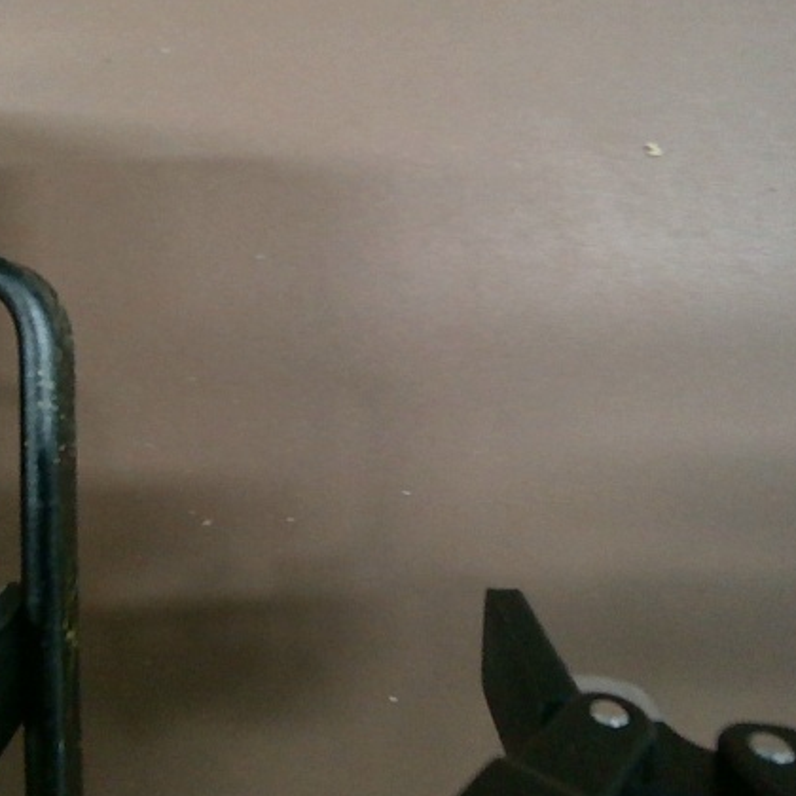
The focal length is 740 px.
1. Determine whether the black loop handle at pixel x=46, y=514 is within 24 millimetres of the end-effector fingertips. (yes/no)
no
